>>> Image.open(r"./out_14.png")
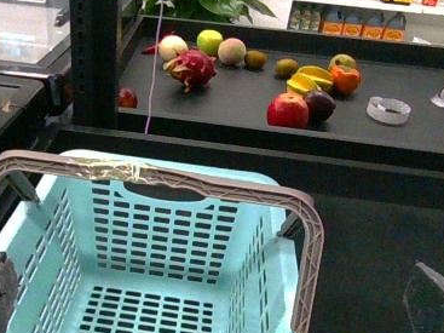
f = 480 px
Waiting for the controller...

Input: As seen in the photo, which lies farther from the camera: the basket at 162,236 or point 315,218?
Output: basket at 162,236
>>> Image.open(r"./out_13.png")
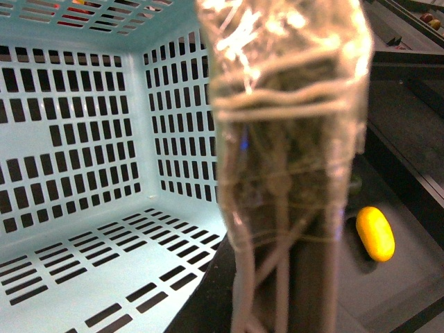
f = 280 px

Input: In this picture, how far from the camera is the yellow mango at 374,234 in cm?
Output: 62.6
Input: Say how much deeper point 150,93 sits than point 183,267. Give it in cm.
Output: 9.8
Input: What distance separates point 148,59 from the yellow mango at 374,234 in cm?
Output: 59.5
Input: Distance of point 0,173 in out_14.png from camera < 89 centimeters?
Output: yes
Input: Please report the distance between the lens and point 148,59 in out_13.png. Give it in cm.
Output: 33.2
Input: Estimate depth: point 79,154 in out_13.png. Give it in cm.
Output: 30.7
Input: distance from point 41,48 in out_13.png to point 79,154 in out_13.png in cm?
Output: 11.1
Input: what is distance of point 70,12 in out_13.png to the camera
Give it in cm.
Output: 23.9
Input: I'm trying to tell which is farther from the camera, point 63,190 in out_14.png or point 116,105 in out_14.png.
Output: point 116,105 in out_14.png
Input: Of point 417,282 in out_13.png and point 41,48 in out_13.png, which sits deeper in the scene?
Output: point 417,282 in out_13.png
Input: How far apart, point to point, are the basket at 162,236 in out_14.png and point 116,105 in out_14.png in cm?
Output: 41.0
